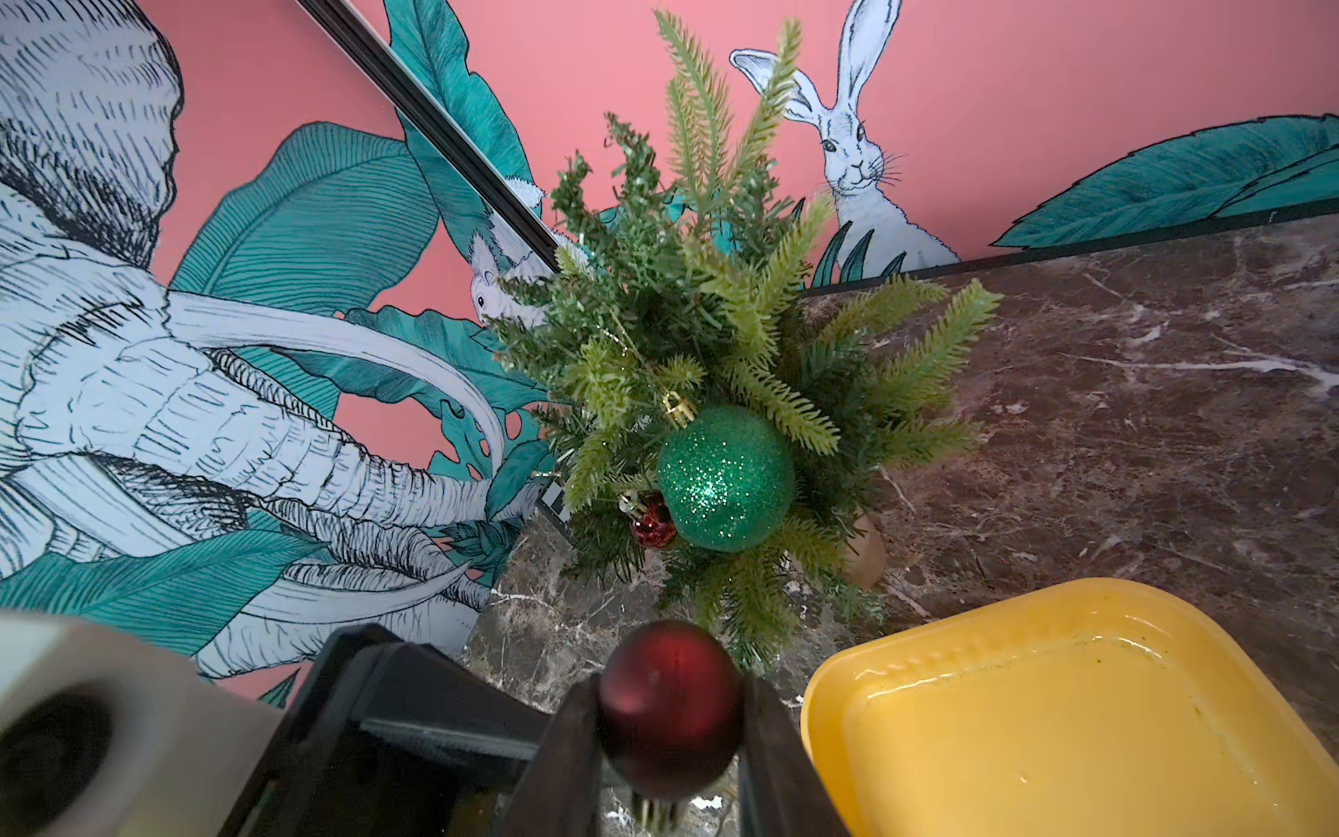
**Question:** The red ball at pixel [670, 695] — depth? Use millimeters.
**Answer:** 78

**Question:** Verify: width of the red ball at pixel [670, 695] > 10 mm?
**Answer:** yes

